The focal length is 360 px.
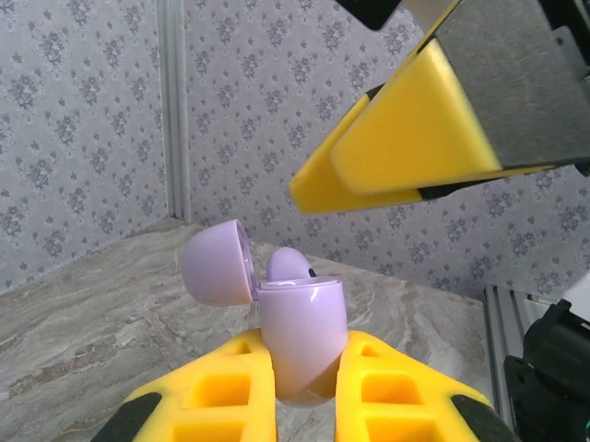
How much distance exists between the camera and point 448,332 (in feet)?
1.836

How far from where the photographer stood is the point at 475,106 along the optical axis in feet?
0.231

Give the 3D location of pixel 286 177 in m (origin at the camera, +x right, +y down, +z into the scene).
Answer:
(-0.016, -0.100, 0.822)

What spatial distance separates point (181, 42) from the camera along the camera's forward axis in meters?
0.805

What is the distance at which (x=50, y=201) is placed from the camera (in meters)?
0.627

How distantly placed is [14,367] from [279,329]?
1.685ft

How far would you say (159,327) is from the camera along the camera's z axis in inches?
20.51

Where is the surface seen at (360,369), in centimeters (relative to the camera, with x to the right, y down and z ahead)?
(1.3, 2.8, 6.8)

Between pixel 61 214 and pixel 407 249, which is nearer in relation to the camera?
pixel 61 214

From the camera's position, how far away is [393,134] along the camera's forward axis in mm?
73

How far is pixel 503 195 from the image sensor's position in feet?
2.115

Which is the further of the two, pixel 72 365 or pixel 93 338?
pixel 93 338

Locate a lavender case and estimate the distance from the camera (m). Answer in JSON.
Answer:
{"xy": [300, 318], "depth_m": 0.074}

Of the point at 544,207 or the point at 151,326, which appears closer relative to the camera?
the point at 151,326

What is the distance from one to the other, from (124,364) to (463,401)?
485 millimetres

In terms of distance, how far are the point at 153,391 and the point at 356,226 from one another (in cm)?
74.3

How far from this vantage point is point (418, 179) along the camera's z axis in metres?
0.074

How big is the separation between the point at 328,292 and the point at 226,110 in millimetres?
813
